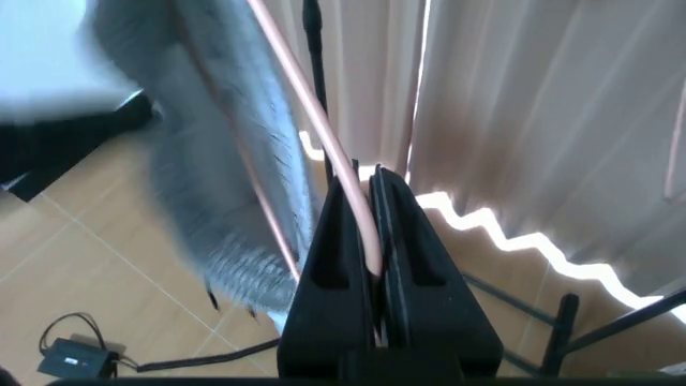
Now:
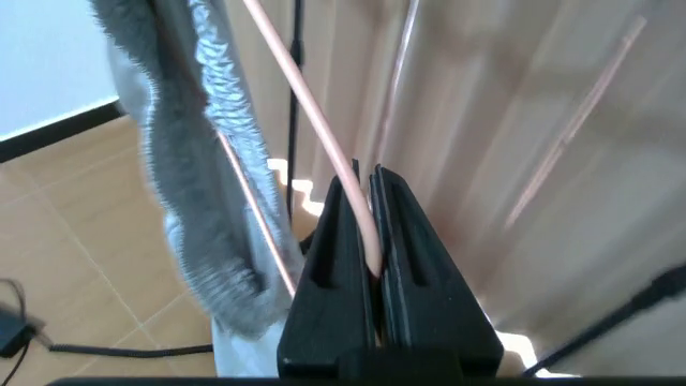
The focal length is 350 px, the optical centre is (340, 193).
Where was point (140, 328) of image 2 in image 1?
[214, 334]
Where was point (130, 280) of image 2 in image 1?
[189, 289]
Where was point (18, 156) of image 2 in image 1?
[44, 188]
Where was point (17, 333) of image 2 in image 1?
[103, 362]
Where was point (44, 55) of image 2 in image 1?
[32, 79]
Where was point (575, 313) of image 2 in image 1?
[663, 232]
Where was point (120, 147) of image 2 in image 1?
[137, 156]
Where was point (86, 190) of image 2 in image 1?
[118, 208]
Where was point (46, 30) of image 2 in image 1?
[25, 51]
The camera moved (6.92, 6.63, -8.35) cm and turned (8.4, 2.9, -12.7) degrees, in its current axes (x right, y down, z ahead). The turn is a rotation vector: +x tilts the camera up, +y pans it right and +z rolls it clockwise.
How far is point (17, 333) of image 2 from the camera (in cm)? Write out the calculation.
In image 1: (103, 362)
Lens distortion: small
With the camera's turn undone = (103, 362) rotated by (-8.4, -2.9, 12.7) degrees = (15, 371)
Disparity in y = 371 - 333 = 38 px
Pixels from centre = 371 - 193 = 178 px
Depth = (focal length * move down - pixels from centre * move ahead) / disparity = (350 * 6.63 - 178 * (-8.35)) / 38 = (2320.5 - (-1486.3)) / 38 = 3806.8 / 38 = 100.2 cm
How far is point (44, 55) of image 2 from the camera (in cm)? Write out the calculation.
In image 1: (32, 79)
Lens distortion: small
With the camera's turn undone = (32, 79) rotated by (-8.4, -2.9, 12.7) degrees = (43, 64)
Disparity in y = 64 - 55 = 9 px, too small to triangulate
Estimated depth: about 146.1 cm
